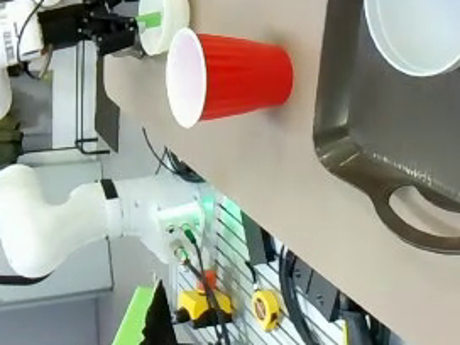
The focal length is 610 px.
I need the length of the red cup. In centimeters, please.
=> 13.4
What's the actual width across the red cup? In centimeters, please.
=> 7.6
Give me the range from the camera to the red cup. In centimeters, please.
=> 57.1
